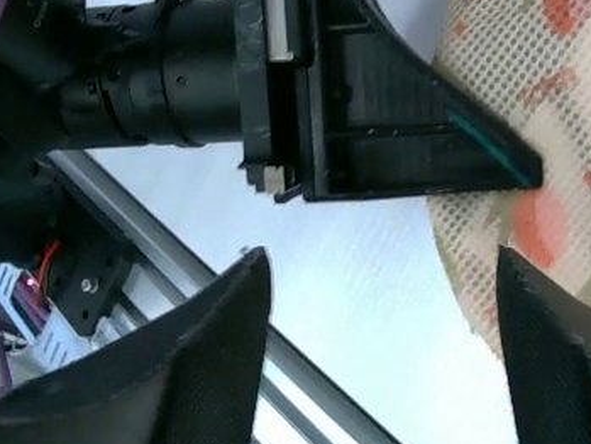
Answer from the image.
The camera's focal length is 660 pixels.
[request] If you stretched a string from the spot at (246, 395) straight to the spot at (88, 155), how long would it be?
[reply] ~0.403 metres
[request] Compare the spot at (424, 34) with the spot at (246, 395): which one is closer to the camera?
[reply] the spot at (246, 395)
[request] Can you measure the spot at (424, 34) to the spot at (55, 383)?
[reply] ~0.277 metres
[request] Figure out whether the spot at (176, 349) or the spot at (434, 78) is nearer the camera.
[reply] the spot at (176, 349)
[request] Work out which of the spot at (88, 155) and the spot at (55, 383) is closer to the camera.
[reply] the spot at (55, 383)
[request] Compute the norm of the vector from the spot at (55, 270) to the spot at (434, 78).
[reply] ~0.338 metres
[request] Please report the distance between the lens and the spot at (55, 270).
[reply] ~0.481 metres
